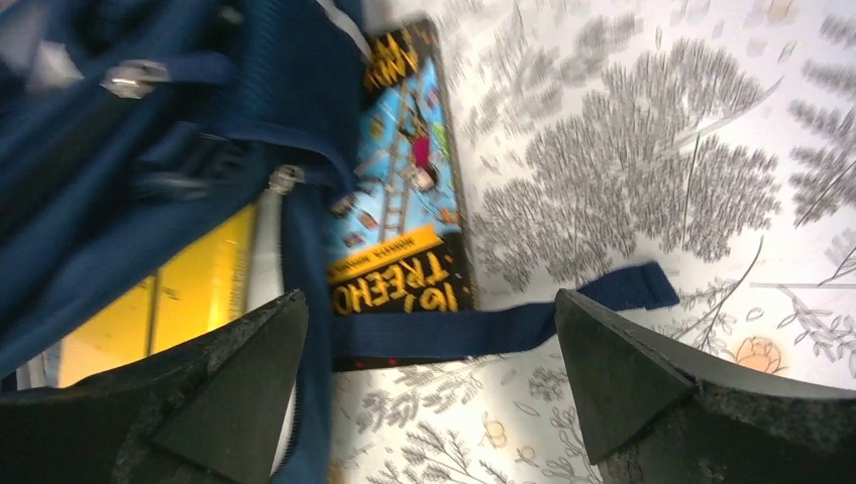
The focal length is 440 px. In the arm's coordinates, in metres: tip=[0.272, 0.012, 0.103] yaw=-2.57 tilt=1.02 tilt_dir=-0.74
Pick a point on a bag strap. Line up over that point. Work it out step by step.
Bag strap: at (467, 333)
Where the gripper would land: (502, 295)
Offset right in the picture ≈ -0.012 m
Offset up in the picture ≈ -0.019 m
Picture right, in the arm's axes = (cos(yaw), sin(yaw)) = (cos(-2.57), sin(-2.57)) = (-0.841, -0.541)
Picture up, in the arm's axes = (-sin(yaw), cos(yaw)) = (0.541, -0.841)
Move = offset right × picture right + offset up × picture up = -0.012 × (-0.841, -0.541) + (-0.019) × (0.541, -0.841) = (0.000, 0.022) m
Target = tip + move = (0.272, 0.012) + (0.000, 0.022) = (0.272, 0.034) m
Distance to move = √(0.000² + 0.022²) = 0.022 m
Lined up before the move (within 0.02 m)? 0.022 ≥ 0.02, so no
